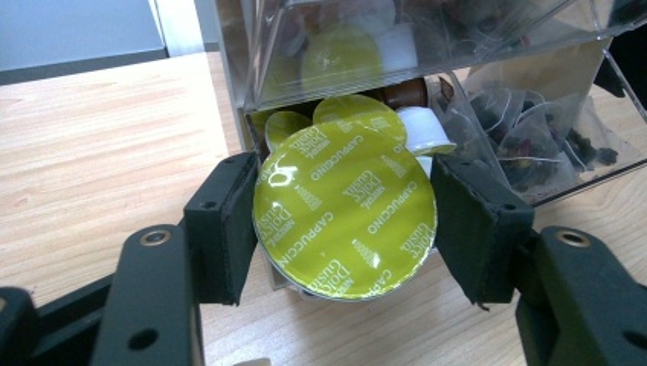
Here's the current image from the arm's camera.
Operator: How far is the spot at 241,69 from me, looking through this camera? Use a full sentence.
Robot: From the viewpoint of this photo, the spot at 241,69 is 133 millimetres away.
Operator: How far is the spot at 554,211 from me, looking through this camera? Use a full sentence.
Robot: From the viewpoint of this photo, the spot at 554,211 is 281 millimetres away.
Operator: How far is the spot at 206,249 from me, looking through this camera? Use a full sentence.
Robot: From the viewpoint of this photo, the spot at 206,249 is 73 millimetres away.
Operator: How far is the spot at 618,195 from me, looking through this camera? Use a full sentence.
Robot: From the viewpoint of this photo, the spot at 618,195 is 296 millimetres away.
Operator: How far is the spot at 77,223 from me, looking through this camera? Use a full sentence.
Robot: From the viewpoint of this photo, the spot at 77,223 is 254 millimetres away.
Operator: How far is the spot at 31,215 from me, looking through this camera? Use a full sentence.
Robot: From the viewpoint of this photo, the spot at 31,215 is 257 millimetres away.
